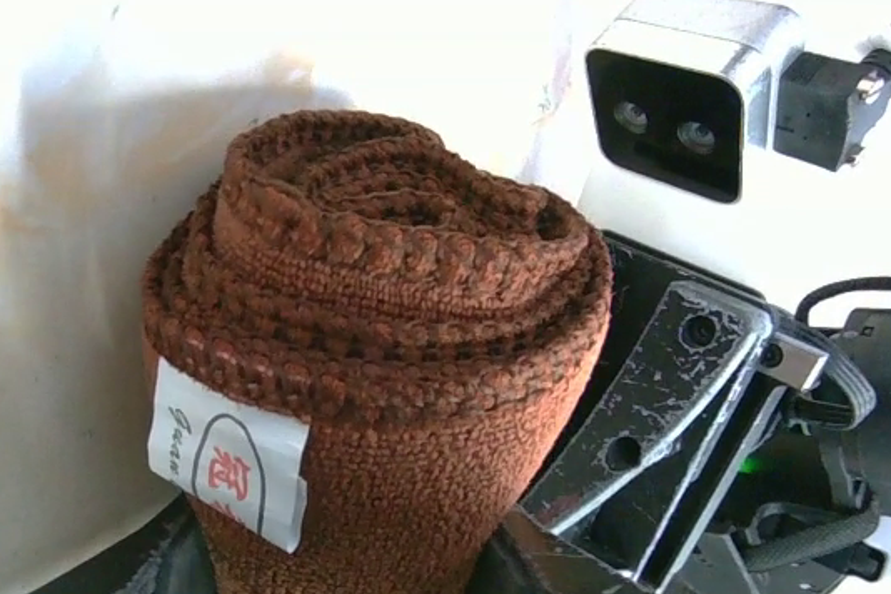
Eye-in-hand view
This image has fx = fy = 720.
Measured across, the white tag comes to 23 millimetres.
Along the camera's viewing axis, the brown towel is 85 millimetres out.
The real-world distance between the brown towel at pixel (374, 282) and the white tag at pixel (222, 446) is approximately 29 millimetres.
